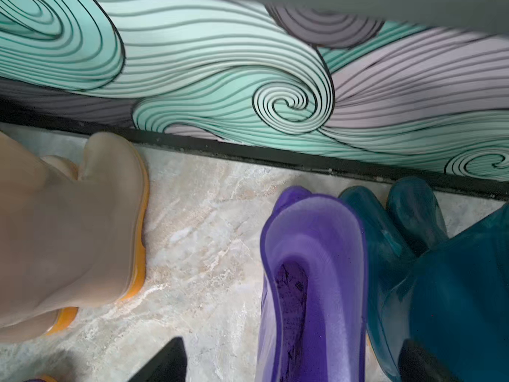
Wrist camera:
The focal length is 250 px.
sideways alignment to the beige boot at (34, 244) ... left by 21.4 cm
